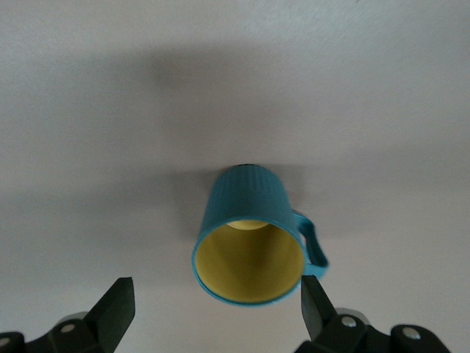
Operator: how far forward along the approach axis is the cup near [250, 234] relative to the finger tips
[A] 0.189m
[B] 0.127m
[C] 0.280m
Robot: B
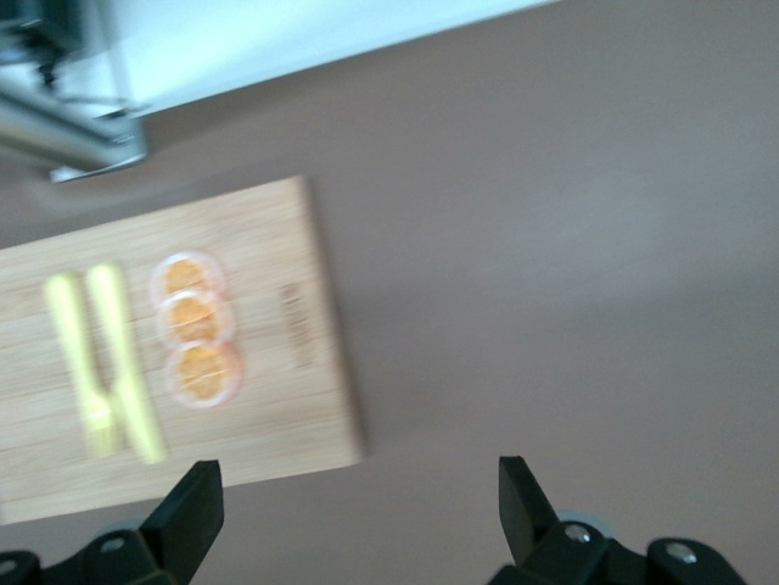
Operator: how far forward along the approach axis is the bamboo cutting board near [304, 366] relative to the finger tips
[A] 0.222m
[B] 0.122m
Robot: A
